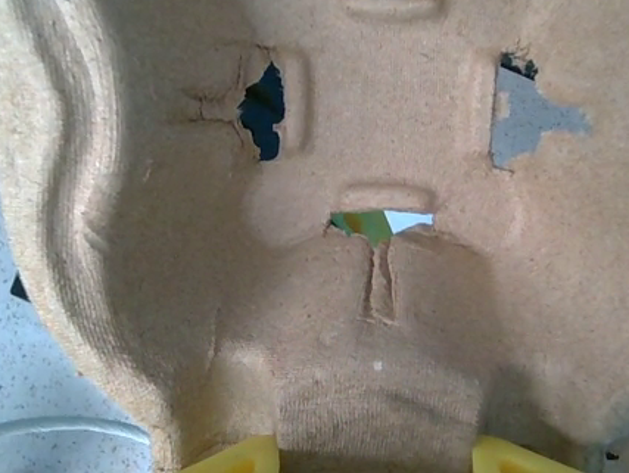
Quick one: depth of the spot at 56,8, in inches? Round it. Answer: It's roughly 3 inches from the lens.
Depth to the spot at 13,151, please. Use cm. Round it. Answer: Somewhere near 8 centimeters.
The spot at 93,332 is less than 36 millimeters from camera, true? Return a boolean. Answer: false
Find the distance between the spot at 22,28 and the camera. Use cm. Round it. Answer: Its depth is about 8 centimeters.
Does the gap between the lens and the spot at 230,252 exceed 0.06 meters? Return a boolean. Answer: true
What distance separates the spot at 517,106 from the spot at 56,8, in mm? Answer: Close to 520 millimeters.
